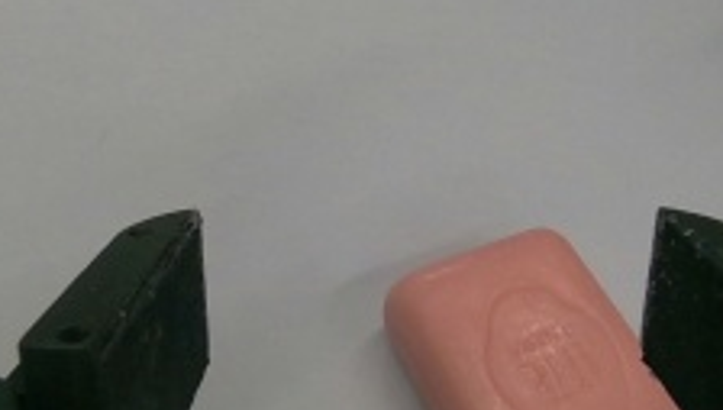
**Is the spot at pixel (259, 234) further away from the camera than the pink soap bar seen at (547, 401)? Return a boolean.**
true

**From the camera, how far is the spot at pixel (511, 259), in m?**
0.183

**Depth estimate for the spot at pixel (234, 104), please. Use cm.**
24.1

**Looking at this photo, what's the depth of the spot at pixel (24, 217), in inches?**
8.1

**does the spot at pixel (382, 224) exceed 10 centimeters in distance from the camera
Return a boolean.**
true

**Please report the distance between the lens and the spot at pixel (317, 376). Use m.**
0.187

